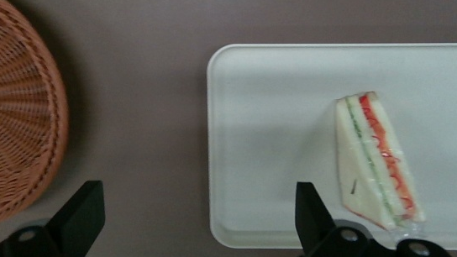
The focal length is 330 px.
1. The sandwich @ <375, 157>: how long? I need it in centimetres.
14.5
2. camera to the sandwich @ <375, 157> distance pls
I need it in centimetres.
34.1
